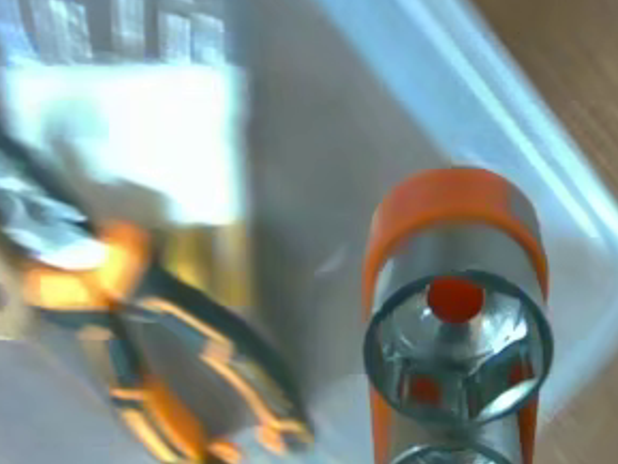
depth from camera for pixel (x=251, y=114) 26.5 cm
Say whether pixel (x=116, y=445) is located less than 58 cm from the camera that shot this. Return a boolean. True
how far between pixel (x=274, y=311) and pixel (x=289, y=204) 4.2 cm
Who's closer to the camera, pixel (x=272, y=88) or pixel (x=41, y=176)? Pixel (x=41, y=176)
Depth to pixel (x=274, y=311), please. 27.4 cm
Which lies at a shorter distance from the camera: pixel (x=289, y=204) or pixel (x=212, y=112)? Pixel (x=212, y=112)
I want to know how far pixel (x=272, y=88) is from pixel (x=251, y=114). 1.2 cm
